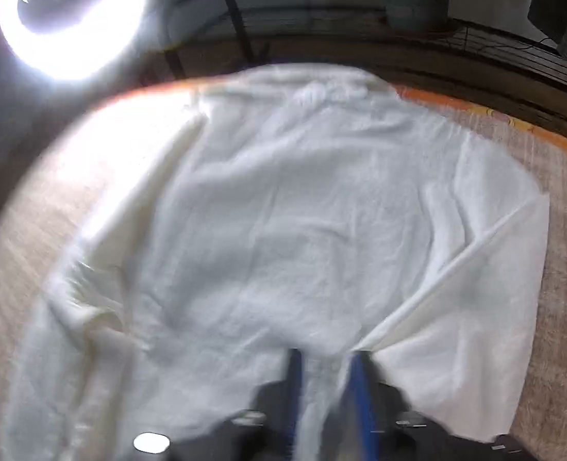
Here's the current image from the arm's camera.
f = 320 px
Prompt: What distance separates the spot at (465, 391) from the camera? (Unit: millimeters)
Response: 107 mm from the camera.

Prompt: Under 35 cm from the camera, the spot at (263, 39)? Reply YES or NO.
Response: NO

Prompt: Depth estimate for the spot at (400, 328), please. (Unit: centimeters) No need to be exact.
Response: Approximately 13 cm.

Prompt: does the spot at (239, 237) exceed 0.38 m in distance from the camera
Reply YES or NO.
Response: NO

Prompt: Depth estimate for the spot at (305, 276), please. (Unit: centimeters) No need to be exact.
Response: About 15 cm.

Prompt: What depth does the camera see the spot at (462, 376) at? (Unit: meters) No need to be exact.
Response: The spot at (462, 376) sits about 0.11 m away.

